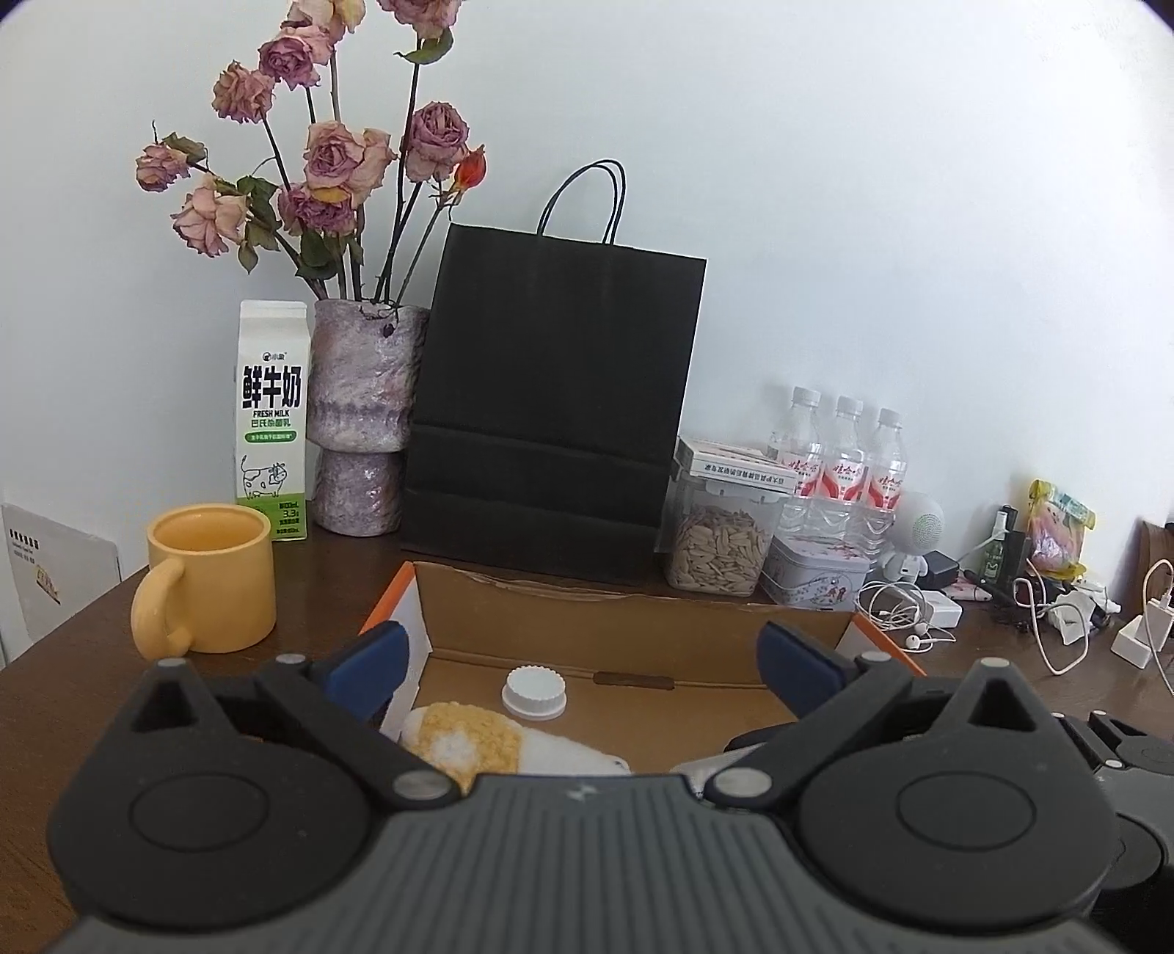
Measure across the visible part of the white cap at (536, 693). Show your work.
True size ≈ 4.0 cm
Edges: (501, 693), (566, 693)
Apparent size = 566 − 501 = 65 px
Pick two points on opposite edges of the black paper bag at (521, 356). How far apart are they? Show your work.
True size ≈ 24.7 cm
Edges: (428, 340), (684, 386)
Apparent size = √((684 − 428)² + (386 − 340)²) = 260 px
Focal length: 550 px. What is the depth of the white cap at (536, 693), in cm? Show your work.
Distance = focal length × true size ÷ apparent size = 550 × 4.0 ÷ 65 = 33.8 cm
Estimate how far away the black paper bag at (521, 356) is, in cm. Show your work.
Distance = focal length × true size ÷ apparent size = 550 × 24.7 ÷ 260 = 52.2 cm
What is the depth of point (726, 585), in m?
0.551
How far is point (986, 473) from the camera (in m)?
0.654
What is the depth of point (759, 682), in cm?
38.5
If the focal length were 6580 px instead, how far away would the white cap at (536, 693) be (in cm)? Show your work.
Distance = focal length × true size ÷ apparent size = 6580 × 4.0 ÷ 65 = 404.9 cm
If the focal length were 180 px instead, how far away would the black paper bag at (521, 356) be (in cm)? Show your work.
Distance = focal length × true size ÷ apparent size = 180 × 24.7 ÷ 260 = 17.1 cm
